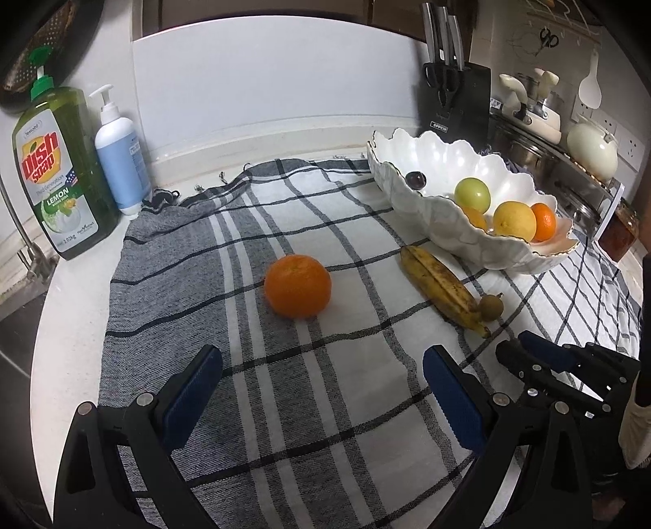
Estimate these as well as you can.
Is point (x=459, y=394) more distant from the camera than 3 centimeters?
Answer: yes
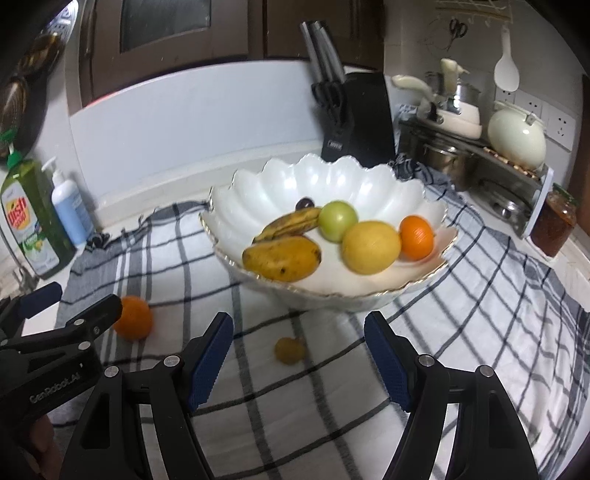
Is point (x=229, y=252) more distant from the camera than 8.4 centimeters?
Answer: yes
